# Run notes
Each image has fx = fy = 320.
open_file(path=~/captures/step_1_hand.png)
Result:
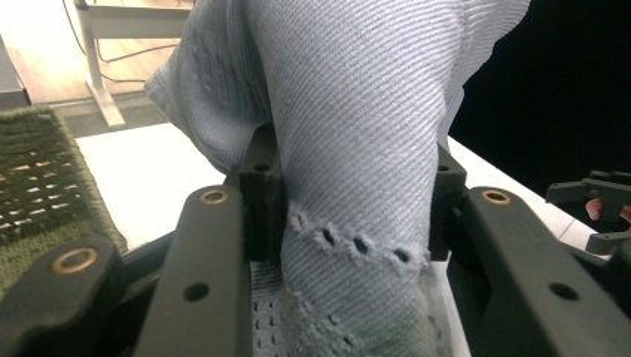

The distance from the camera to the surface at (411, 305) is 7.2 cm.
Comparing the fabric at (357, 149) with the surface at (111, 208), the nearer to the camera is the fabric at (357, 149).
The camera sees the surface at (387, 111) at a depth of 7.2 cm.
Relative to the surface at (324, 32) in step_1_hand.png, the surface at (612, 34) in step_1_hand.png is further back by 54.0 cm.
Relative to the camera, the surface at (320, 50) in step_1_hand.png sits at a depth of 7.3 cm.
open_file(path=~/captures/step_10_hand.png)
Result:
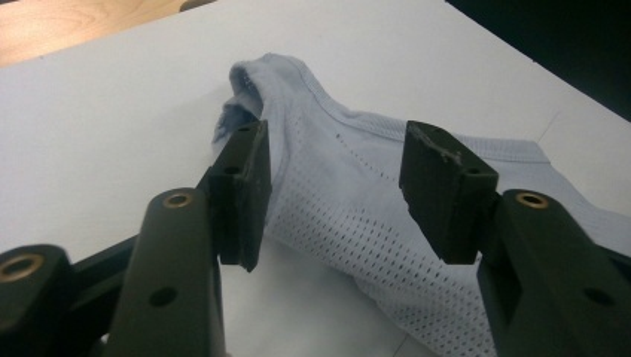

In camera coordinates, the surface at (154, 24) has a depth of 26.7 cm.
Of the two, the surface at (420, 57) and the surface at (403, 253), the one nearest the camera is the surface at (403, 253).
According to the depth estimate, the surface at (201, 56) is 25.9 cm from the camera.
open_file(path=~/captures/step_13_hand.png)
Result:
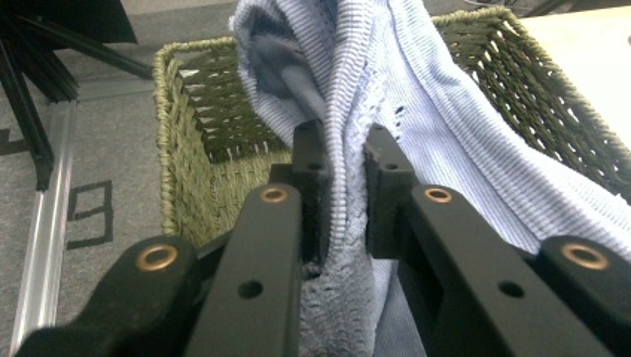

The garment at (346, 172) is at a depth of 9.7 cm.
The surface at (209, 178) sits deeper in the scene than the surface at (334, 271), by 17.8 cm.
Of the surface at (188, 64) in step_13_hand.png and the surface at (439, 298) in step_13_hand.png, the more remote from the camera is the surface at (188, 64) in step_13_hand.png.
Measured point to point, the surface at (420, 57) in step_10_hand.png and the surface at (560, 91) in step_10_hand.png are 16.5 cm apart.
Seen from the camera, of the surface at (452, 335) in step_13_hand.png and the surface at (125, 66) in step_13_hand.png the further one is the surface at (125, 66) in step_13_hand.png.
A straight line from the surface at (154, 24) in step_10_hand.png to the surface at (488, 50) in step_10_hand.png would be 34.4 cm long.
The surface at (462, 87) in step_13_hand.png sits 15.2 cm from the camera.
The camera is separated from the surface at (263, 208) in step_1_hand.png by 8.2 cm.
